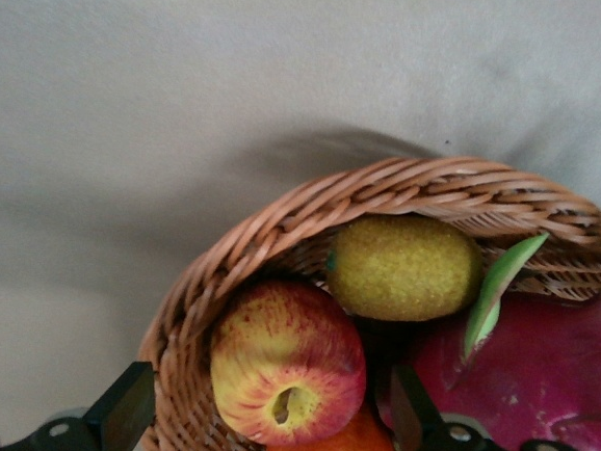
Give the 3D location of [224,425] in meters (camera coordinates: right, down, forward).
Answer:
(-0.040, 0.105, 0.208)

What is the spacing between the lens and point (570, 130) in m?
0.202

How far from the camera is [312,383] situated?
156 millimetres

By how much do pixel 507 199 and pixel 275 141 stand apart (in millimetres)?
104

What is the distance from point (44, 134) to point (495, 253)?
213 millimetres

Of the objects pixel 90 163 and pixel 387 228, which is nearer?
pixel 387 228

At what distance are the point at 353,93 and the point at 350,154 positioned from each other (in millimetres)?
28

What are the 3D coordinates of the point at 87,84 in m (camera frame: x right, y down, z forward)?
(-0.094, -0.062, 0.177)

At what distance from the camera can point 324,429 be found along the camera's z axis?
16.8 centimetres

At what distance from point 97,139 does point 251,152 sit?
7.1cm

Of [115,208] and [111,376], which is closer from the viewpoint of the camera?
[115,208]

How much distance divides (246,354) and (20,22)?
0.540ft

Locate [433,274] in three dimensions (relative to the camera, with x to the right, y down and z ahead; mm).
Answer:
(51, 19, 154)

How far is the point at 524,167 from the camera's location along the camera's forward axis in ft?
0.680

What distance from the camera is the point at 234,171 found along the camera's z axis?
0.647 ft

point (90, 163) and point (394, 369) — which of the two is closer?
point (394, 369)

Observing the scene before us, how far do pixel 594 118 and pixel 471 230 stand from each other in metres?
0.094

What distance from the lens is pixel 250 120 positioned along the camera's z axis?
0.618 feet

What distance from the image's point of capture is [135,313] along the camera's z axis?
222mm

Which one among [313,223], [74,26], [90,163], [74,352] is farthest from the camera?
[74,352]

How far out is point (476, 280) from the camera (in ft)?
0.534

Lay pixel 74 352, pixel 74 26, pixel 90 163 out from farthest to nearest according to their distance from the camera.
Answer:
pixel 74 352 > pixel 90 163 > pixel 74 26

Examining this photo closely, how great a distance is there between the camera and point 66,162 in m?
0.189
